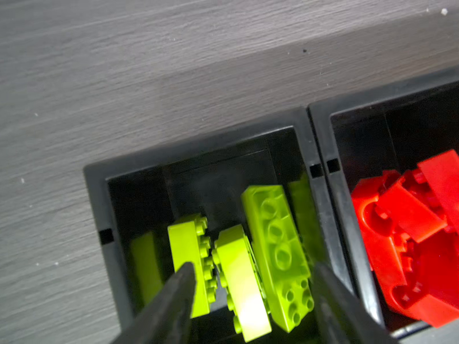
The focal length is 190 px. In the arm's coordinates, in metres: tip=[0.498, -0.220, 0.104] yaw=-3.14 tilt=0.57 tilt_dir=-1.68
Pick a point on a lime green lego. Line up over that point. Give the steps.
Lime green lego: pixel (284, 269)
Spot straight below the gripper: (245, 250)
Offset right in the picture ~ 0.025 m
Offset up in the picture ~ -0.011 m
Picture right, in the arm's axes = (cos(yaw), sin(yaw)) = (cos(-3.14), sin(-3.14)) = (-1.000, -0.002)
Picture up, in the arm's axes = (-sin(yaw), cos(yaw)) = (0.002, -1.000)
Move = offset right * picture right + offset up * picture up = 0.025 * (-1.000, -0.002) + (-0.011) * (0.002, -1.000) = (-0.025, 0.011) m
Goal = tip + move = (0.498, -0.220) + (-0.025, 0.011) = (0.473, -0.209) m
Distance to move = sqrt((-0.025)**2 + 0.011**2) = 0.027 m
Lined up already (within 0.02 m)? 0.027 >= 0.02, so no
